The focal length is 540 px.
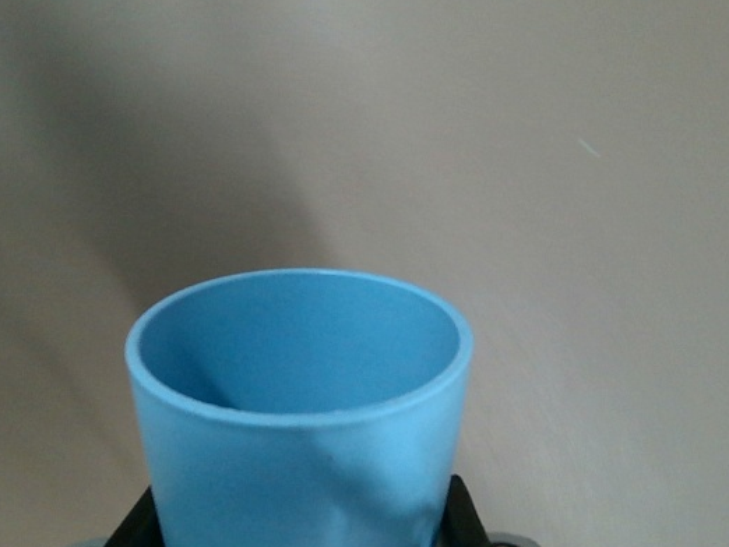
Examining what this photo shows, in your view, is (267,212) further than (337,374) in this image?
Yes

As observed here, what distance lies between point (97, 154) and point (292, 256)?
4.38 inches

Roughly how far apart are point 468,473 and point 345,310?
0.527ft

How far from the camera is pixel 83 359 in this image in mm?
269

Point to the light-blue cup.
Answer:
[299, 436]

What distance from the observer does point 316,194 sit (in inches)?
10.57

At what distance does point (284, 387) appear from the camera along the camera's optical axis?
0.531 feet

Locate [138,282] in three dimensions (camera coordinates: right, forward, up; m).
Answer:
(-0.114, 0.268, -0.005)

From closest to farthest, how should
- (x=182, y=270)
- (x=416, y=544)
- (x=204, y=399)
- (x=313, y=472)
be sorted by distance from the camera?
(x=313, y=472) → (x=416, y=544) → (x=204, y=399) → (x=182, y=270)

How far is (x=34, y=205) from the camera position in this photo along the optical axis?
269mm

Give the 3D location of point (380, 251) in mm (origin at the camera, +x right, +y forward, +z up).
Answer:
(8, 269, 10)

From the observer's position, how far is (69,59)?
269mm

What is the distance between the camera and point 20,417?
269 mm

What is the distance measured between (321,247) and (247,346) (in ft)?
0.403

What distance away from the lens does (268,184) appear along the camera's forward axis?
270 mm

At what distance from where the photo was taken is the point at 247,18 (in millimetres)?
266

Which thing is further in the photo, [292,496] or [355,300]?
[355,300]

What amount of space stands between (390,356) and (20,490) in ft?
0.786
